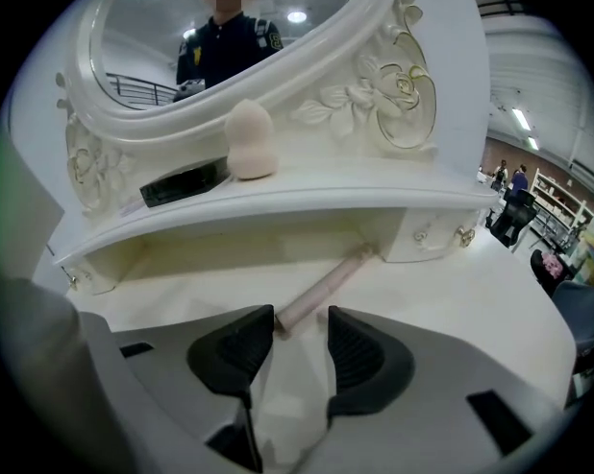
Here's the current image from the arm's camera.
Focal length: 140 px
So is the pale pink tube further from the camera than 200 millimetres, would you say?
No

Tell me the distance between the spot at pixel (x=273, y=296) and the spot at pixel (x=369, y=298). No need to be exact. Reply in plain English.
85 millimetres or so.

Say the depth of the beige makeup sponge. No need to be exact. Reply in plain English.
The depth is 84 millimetres.

